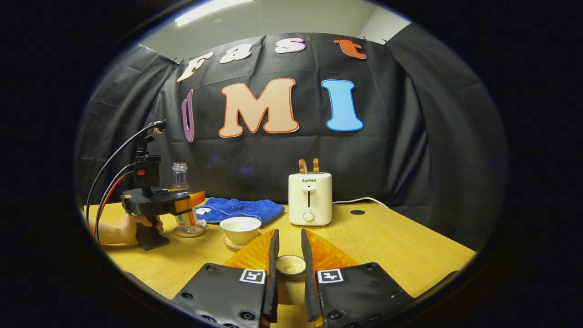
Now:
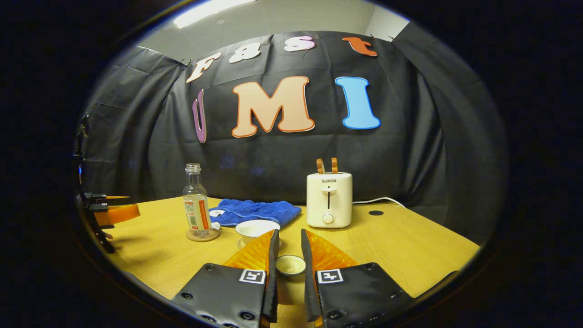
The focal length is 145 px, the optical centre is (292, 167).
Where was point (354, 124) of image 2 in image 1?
[337, 126]
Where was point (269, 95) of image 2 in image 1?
[256, 97]
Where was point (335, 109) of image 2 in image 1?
[320, 111]
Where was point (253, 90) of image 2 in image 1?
[240, 92]
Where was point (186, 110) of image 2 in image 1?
[176, 110]
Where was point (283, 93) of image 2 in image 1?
[270, 95]
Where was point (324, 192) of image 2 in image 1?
[304, 191]
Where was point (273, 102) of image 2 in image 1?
[259, 104]
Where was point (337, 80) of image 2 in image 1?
[323, 83]
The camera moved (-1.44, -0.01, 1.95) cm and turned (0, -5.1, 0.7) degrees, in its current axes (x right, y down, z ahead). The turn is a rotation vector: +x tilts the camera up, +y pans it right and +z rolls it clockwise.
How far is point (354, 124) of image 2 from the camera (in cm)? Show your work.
Same point in image 1: (337, 126)
Lens distortion: too large to triangulate
Depth ≈ 53.9 cm
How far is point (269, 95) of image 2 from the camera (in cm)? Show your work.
Same point in image 1: (256, 97)
Lens distortion: too large to triangulate
Depth ≈ 59.3 cm
